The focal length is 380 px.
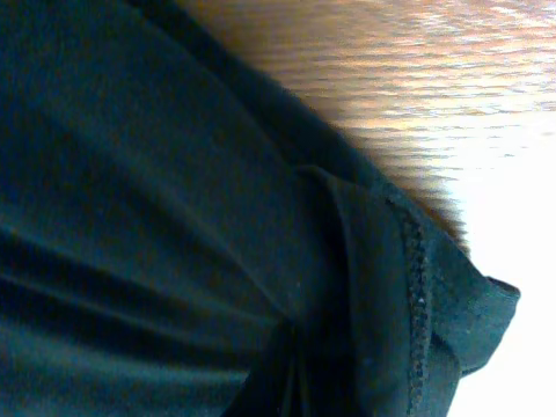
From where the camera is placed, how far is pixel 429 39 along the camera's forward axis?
75 millimetres

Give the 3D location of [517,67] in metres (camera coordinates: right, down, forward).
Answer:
(0.050, -0.029, 0.075)

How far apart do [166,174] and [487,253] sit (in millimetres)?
80

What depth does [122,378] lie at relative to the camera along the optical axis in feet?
0.36

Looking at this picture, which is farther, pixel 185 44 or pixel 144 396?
pixel 144 396

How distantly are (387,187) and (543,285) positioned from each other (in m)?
0.05

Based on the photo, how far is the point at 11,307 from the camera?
0.11 metres

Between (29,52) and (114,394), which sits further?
(114,394)

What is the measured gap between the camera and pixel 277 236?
0.09m

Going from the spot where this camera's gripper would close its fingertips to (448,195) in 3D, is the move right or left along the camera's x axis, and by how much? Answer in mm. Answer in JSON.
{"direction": "right", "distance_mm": 36}

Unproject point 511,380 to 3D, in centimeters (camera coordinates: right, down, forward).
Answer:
(6.9, 5.1, 10.6)

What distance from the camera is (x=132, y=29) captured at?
78 millimetres

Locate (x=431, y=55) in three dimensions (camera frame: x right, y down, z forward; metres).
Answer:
(0.032, -0.032, 0.076)

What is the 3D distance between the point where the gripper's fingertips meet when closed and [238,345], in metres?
0.02

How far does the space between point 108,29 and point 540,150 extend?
0.317 feet

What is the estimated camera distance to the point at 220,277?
94mm

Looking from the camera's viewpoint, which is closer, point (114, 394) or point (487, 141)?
point (487, 141)

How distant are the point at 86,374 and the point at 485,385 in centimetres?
11.8

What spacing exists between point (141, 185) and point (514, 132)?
8.5 cm

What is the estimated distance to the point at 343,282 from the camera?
87 mm

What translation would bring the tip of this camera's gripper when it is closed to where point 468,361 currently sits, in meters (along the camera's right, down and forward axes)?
(0.048, 0.008, 0.005)

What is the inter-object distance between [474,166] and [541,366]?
66mm

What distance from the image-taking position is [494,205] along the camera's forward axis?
87 millimetres

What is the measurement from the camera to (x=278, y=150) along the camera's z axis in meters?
0.09

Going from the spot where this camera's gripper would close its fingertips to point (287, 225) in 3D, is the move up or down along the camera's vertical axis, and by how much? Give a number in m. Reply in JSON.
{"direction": "up", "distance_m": 0.031}
